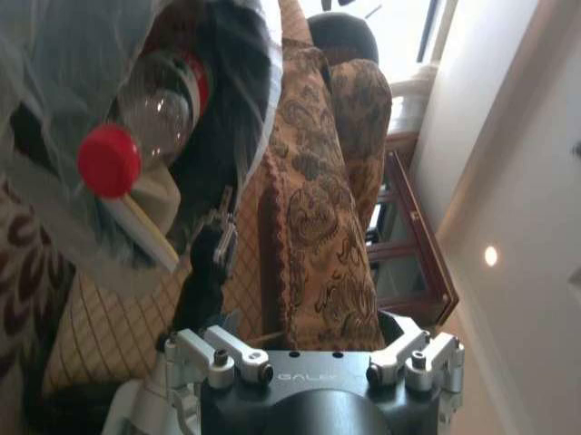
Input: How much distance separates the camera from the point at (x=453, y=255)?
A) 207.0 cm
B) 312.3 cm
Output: B)
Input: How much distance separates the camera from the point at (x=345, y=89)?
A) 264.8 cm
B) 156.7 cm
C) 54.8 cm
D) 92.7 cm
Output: D)
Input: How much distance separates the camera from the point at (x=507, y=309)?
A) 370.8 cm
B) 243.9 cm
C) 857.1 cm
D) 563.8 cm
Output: B)
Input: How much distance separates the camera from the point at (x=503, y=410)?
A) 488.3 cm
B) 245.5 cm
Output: B)
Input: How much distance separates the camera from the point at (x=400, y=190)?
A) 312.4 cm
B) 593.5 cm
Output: A)
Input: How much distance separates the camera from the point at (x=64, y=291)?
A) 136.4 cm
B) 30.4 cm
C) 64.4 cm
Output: C)
